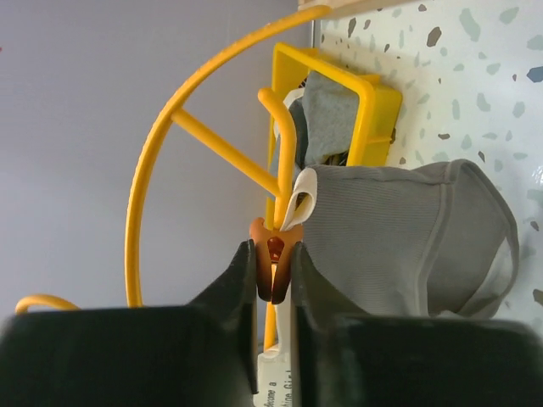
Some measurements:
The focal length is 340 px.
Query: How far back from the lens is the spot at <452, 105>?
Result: Roughly 31.4 centimeters.
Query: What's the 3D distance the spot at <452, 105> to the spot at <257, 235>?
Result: Estimated: 27.3 centimeters.
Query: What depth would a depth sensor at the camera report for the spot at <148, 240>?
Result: It's about 62.3 centimeters away.
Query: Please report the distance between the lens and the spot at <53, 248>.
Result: Its depth is about 55.5 centimeters.
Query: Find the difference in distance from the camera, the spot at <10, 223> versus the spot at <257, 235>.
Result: My estimate is 37.9 centimeters.
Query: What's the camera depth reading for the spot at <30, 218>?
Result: The camera is 52.2 centimeters from the spot at <30, 218>.
